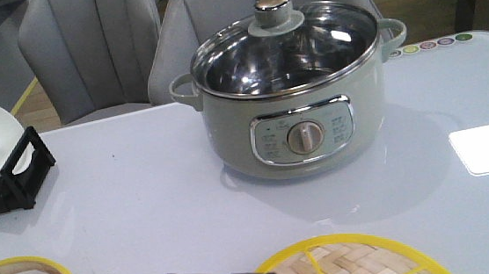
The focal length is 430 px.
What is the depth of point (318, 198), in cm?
54.2
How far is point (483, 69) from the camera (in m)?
0.648
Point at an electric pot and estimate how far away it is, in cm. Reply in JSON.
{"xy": [287, 90], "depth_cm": 47.1}
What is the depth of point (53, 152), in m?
0.798
